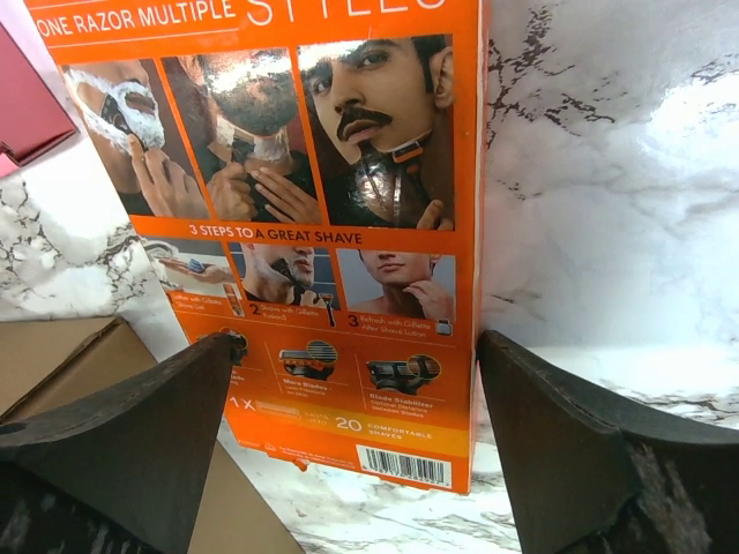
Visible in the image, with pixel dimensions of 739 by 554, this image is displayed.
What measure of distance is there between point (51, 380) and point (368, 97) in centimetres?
17.3

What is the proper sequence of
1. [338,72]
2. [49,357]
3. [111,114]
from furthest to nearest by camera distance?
1. [49,357]
2. [111,114]
3. [338,72]

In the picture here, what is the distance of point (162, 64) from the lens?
97 millimetres

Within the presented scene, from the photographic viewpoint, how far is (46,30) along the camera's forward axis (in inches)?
3.94

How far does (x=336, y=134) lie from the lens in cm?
9.6

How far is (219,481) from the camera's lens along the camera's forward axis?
0.251 m

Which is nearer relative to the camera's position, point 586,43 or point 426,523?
point 586,43

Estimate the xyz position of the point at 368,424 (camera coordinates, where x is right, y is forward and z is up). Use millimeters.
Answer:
(-1, 153, -49)

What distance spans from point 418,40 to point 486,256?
2.64 inches

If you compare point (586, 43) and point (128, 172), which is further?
point (128, 172)

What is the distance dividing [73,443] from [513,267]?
0.111 metres

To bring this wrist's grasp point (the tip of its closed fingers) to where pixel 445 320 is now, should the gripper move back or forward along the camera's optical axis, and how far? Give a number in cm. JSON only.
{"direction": "back", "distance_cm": 3.2}

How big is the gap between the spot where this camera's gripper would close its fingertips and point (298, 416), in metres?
0.038

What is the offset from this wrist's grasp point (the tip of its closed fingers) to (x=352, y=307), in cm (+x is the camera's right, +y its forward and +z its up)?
(0.1, -2.6, 1.2)

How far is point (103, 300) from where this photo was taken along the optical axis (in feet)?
0.664

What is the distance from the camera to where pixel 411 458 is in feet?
0.522

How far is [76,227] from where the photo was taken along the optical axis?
0.178m

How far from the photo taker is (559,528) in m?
0.085

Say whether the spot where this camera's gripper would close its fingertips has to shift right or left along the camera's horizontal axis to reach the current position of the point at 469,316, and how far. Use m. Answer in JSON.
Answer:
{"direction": "right", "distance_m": 0.031}

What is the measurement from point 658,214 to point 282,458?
159mm

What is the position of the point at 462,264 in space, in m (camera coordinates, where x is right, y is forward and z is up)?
(0.021, 0.107, 0.003)

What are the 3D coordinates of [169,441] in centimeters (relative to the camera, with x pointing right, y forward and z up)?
(-4.6, 10.1, -3.7)

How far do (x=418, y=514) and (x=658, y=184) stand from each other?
0.661ft

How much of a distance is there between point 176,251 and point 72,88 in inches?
1.85

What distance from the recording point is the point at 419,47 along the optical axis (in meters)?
0.082

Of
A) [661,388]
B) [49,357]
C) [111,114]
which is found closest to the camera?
[111,114]
